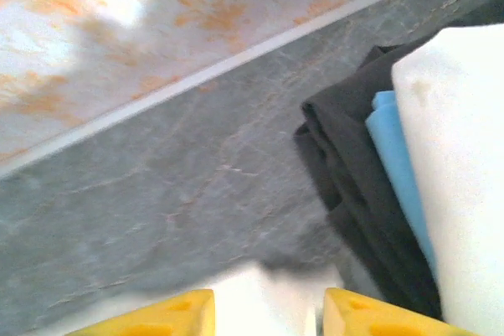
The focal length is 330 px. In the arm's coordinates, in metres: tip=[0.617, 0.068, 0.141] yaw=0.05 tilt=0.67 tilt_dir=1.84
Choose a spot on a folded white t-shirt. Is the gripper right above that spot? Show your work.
Folded white t-shirt: at (475, 149)
Going straight down, the gripper lands at: (301, 272)
Error right in the picture: about 0.069 m
Error up in the picture: about 0.049 m
Picture right, in the arm's axes = (cos(yaw), sin(yaw)) = (cos(0.05), sin(0.05)) = (0.999, 0.050)
Picture up, in the arm's axes = (-sin(yaw), cos(yaw)) = (-0.050, 0.999)
Move = error right * picture right + error up * picture up = 0.069 * (0.999, 0.050) + 0.049 * (-0.050, 0.999) = (0.066, 0.052) m
New position = tip + move = (0.617, 0.068) + (0.066, 0.052) = (0.683, 0.120) m
Length of the move = sqrt(0.066^2 + 0.052^2) = 0.084 m
Lined up (within 0.02 m)? 0.084 >= 0.02, so no
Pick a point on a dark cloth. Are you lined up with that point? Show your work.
Dark cloth: at (349, 179)
Going straight down, the gripper lands at: (301, 272)
Error right in the picture: about 0.030 m
Error up in the picture: about 0.053 m
Picture right, in the arm's axes = (cos(yaw), sin(yaw)) = (cos(0.05), sin(0.05)) = (0.999, 0.050)
Picture up, in the arm's axes = (-sin(yaw), cos(yaw)) = (-0.050, 0.999)
Move = error right * picture right + error up * picture up = 0.030 * (0.999, 0.050) + 0.053 * (-0.050, 0.999) = (0.027, 0.054) m
New position = tip + move = (0.617, 0.068) + (0.027, 0.054) = (0.644, 0.122) m
Length of the move = sqrt(0.027^2 + 0.054^2) = 0.060 m
Lined up (within 0.02 m)? 0.060 >= 0.02, so no
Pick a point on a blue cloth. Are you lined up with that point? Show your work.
Blue cloth: at (401, 162)
Going straight down, the gripper lands at: (301, 272)
Error right in the picture: about 0.051 m
Error up in the picture: about 0.053 m
Picture right, in the arm's axes = (cos(yaw), sin(yaw)) = (cos(0.05), sin(0.05)) = (0.999, 0.050)
Picture up, in the arm's axes = (-sin(yaw), cos(yaw)) = (-0.050, 0.999)
Move = error right * picture right + error up * picture up = 0.051 * (0.999, 0.050) + 0.053 * (-0.050, 0.999) = (0.048, 0.055) m
New position = tip + move = (0.617, 0.068) + (0.048, 0.055) = (0.665, 0.123) m
Length of the move = sqrt(0.048^2 + 0.055^2) = 0.073 m
Lined up (within 0.02 m)? 0.073 >= 0.02, so no
